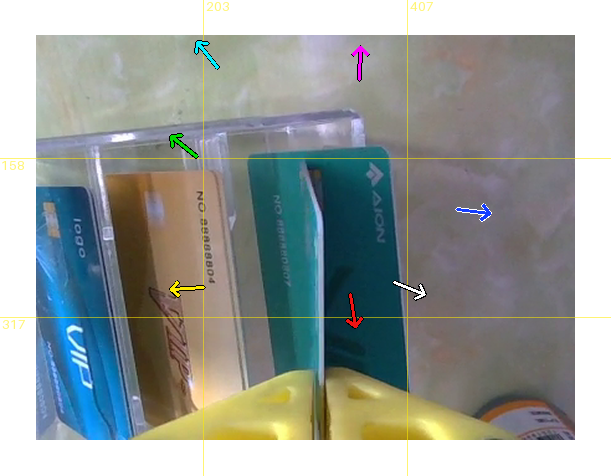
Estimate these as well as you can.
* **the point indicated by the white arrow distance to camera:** 19 centimeters
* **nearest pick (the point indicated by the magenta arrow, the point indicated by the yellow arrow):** The point indicated by the yellow arrow
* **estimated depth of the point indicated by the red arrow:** 11 centimeters
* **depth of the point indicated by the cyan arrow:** 17 centimeters
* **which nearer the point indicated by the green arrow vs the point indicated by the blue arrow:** The point indicated by the green arrow
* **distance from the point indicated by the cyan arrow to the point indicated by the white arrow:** 13 centimeters
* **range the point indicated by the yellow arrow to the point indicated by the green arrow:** 4 centimeters
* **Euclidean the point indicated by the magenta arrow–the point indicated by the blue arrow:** 8 centimeters
